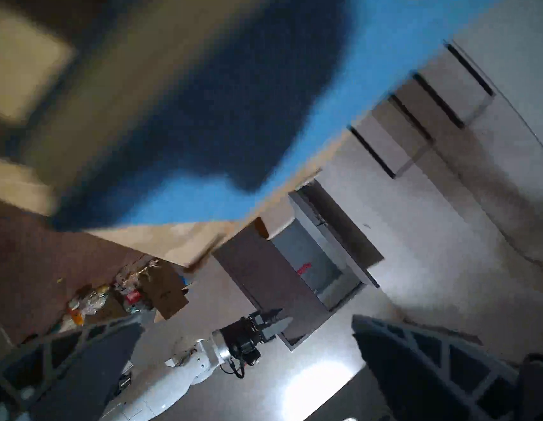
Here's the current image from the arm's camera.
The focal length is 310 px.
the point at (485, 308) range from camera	2.34 m
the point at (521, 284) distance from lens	1.82 m
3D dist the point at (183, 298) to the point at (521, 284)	3.20 m
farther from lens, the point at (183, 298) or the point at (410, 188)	the point at (183, 298)
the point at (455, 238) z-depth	2.14 m
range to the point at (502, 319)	2.21 m
